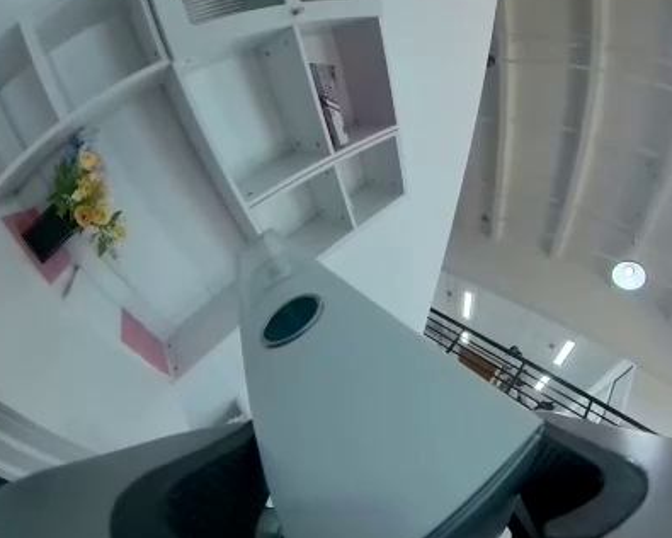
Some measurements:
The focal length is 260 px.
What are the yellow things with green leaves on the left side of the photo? Flowers
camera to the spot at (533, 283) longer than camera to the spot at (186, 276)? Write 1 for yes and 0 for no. 1
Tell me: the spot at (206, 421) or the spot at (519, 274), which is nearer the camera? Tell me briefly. The spot at (206, 421), by the look of it.
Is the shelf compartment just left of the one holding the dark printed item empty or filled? It is empty.
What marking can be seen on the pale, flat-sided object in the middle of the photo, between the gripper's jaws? It has a dark teal oval with a lighter rim around it.
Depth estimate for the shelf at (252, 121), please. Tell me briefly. Approximately 0.89 m.
